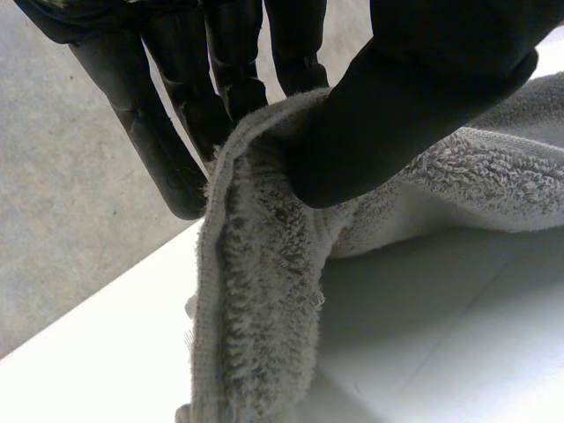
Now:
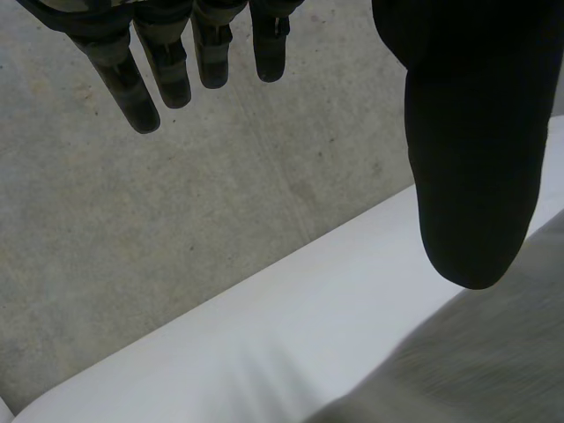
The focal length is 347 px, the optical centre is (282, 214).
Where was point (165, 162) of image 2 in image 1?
[69, 125]
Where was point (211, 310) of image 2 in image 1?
[143, 271]
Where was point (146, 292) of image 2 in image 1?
[72, 262]
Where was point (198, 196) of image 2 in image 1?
[113, 159]
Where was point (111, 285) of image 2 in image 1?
[31, 260]
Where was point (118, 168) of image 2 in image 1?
[13, 135]
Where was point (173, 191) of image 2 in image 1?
[83, 156]
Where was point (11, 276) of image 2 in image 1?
out of view
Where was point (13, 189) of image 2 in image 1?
out of view
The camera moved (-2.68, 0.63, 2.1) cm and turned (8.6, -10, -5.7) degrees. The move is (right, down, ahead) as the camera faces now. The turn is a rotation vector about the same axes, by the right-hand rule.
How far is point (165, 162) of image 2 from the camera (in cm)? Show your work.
In image 1: (69, 125)
Lens distortion: small
Without the rotation = (69, 125) rotated by (-8.6, 10, 5.7) degrees = (156, 168)
Disparity in x = 156 - 165 = -9 px, too small to triangulate
Depth by eye ~ 60.9 cm
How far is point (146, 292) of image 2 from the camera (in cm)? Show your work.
In image 1: (72, 262)
Lens distortion: small
Without the rotation = (72, 262) rotated by (-8.6, 10, 5.7) degrees = (137, 293)
Disparity in x = 137 - 146 = -9 px, too small to triangulate
Depth by eye ~ 60.9 cm
